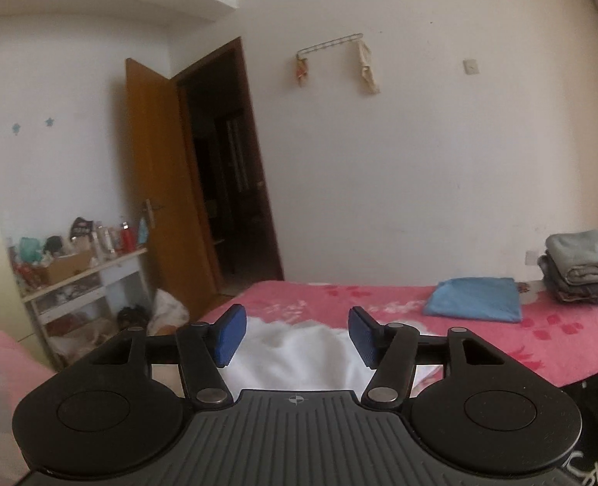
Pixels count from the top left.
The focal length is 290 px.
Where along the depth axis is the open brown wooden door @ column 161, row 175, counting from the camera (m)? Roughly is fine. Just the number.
2.1
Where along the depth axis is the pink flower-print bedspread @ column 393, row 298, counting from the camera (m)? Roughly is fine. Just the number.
0.9
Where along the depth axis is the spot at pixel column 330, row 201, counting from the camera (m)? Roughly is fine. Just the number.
1.9
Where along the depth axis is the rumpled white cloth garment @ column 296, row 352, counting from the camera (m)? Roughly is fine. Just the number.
0.4
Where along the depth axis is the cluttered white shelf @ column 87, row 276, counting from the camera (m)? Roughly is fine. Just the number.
1.5
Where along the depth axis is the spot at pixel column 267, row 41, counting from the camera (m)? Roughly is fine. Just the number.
1.7
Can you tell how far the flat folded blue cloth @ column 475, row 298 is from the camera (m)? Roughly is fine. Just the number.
0.7
